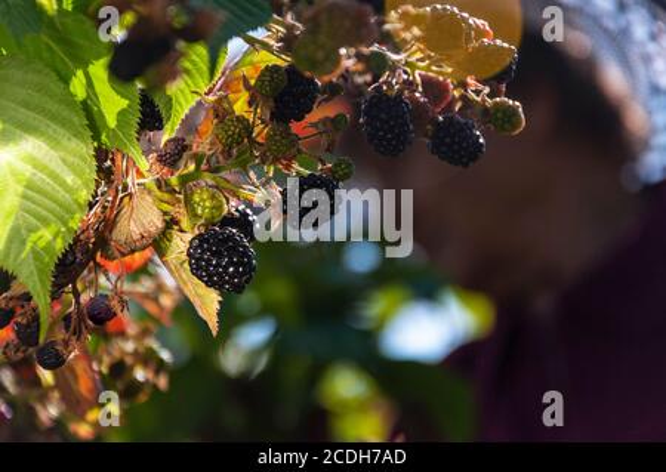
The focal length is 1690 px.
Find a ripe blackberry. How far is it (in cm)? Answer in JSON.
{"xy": [222, 259], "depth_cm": 48.7}
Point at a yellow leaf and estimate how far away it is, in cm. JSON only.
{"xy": [185, 277], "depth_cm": 51.8}
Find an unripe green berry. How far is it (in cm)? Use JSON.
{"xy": [206, 204], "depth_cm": 49.4}
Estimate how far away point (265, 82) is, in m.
0.490
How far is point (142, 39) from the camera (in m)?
0.450
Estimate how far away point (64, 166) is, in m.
0.469
